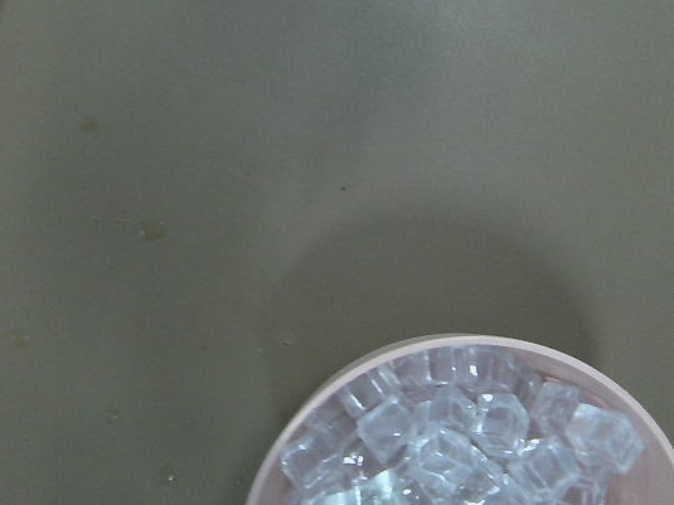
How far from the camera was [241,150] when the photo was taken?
1.075ft

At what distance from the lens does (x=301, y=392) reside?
342 millimetres

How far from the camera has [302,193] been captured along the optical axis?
0.331 meters

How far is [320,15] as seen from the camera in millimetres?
322

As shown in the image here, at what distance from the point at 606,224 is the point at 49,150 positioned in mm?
321

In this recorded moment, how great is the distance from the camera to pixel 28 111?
32.1 cm

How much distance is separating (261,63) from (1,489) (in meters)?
0.292

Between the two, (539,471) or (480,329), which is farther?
(480,329)

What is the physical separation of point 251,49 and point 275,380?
190 mm

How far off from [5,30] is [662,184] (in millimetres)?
382

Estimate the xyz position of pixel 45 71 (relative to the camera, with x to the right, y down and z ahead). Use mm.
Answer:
(-163, -102, 319)

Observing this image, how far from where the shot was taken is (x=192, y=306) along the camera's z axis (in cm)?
33.5

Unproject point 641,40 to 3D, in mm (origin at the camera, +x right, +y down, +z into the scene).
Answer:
(173, -120, 330)

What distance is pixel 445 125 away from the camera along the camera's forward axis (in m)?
0.331

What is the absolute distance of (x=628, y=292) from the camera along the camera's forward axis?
0.344 metres

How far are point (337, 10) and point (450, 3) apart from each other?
0.064 m

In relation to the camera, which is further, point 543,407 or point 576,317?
point 576,317

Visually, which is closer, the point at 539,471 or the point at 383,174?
the point at 539,471

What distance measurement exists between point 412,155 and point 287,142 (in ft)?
0.234

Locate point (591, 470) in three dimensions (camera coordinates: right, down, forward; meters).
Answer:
(0.122, 0.105, 0.287)

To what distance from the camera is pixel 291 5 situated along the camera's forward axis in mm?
321
